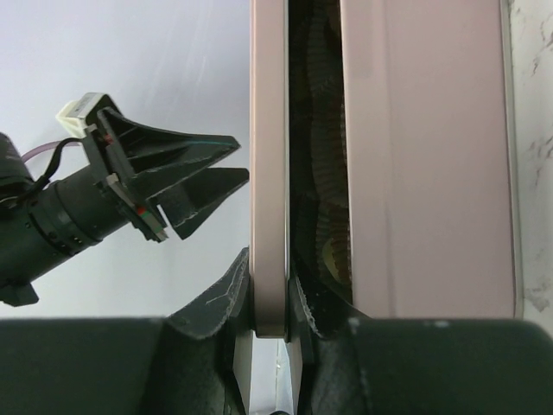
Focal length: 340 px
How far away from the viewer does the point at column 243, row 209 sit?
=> 48 cm
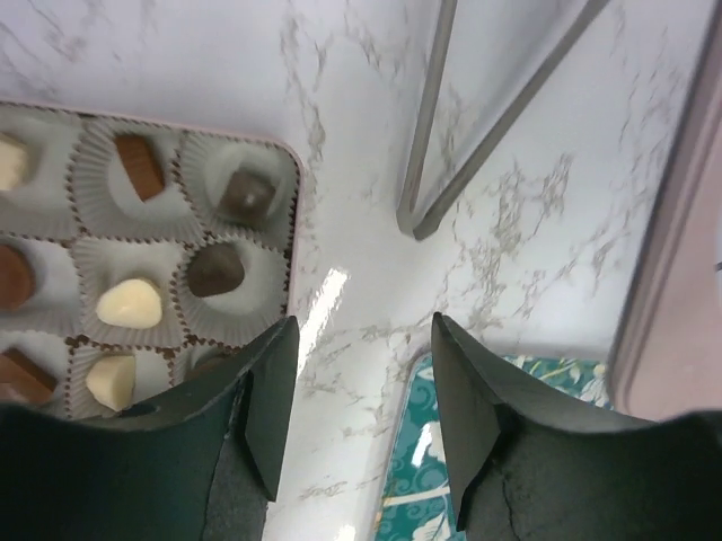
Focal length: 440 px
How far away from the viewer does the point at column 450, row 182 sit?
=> 32 cm
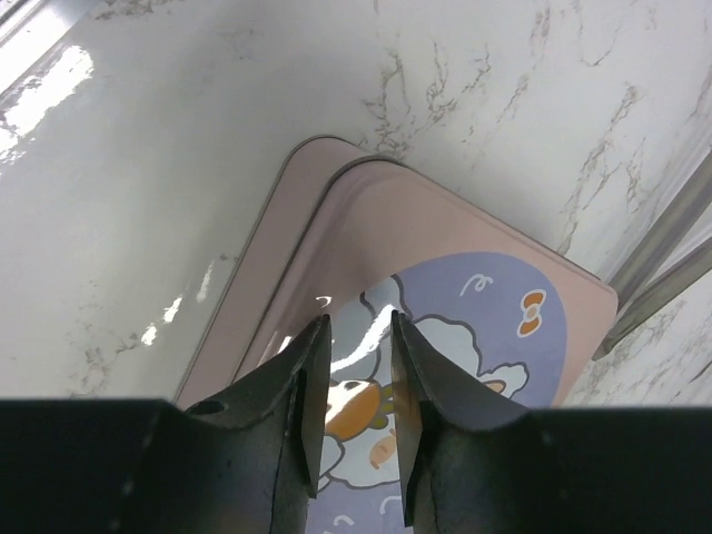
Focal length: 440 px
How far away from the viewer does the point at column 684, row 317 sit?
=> 41 cm
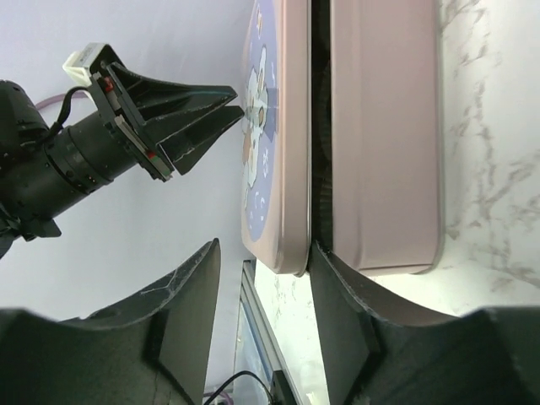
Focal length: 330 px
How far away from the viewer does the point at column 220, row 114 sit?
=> 29 cm
